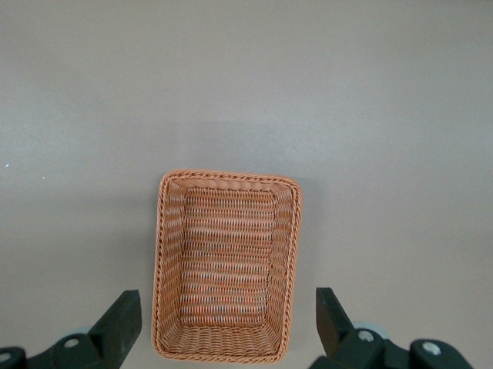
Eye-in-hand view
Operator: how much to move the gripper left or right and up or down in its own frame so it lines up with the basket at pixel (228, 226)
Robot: left: 23 mm / down: 65 mm
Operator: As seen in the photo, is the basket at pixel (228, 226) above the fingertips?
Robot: yes
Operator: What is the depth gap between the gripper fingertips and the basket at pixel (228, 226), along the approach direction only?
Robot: 401 mm
